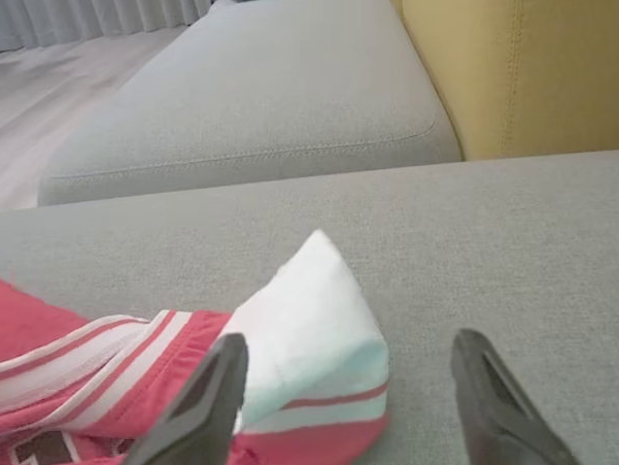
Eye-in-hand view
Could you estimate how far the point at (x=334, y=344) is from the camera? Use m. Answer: Depth: 0.191 metres.
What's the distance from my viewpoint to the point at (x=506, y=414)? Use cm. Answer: The point at (x=506, y=414) sits about 8.0 centimetres away.
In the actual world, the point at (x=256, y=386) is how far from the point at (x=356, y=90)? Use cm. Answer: approx 60.4 centimetres
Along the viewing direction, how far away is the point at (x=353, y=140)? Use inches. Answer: Roughly 25.0 inches from the viewpoint.
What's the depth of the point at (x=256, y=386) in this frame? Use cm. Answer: It's about 18.5 centimetres away.
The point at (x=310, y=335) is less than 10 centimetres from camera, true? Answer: No.
